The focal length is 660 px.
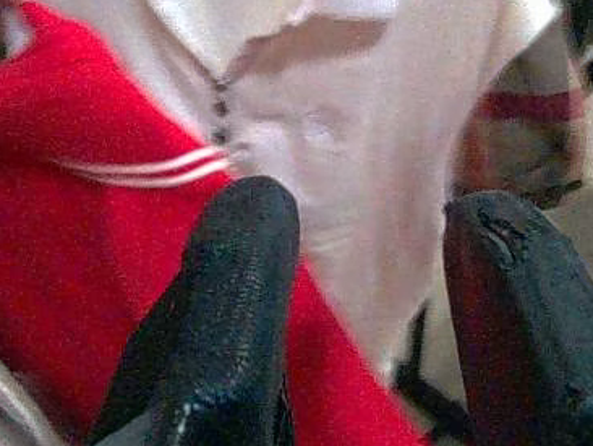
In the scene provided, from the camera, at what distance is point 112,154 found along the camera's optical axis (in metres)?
0.216

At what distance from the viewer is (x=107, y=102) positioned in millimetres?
203

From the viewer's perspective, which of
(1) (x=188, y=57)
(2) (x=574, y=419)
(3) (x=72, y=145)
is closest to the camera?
(2) (x=574, y=419)

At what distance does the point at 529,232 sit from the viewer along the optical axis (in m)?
0.080

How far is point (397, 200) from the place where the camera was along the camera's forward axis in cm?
43.7

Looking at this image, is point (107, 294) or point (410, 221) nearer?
point (107, 294)

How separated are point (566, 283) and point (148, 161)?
6.43 inches

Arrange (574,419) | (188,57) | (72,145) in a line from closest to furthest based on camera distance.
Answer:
(574,419) → (72,145) → (188,57)

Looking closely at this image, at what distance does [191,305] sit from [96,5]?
0.361 meters

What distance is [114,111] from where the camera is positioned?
0.204m

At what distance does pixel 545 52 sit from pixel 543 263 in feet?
0.966

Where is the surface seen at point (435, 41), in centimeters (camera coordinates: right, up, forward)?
(7.5, 9.9, 35.0)

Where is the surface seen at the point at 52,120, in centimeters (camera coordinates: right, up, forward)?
(-7.9, 3.3, 21.4)

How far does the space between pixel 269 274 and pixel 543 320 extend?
0.029 metres

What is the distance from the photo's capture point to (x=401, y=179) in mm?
424

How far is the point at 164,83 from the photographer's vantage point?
406 millimetres

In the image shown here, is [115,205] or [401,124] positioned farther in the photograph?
[401,124]

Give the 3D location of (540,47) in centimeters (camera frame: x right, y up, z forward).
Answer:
(12.7, 9.1, 33.3)

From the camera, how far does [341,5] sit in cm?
32.2

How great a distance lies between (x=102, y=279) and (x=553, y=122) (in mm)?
254

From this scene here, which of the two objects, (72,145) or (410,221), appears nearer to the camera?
(72,145)

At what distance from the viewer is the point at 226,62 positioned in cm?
39.4
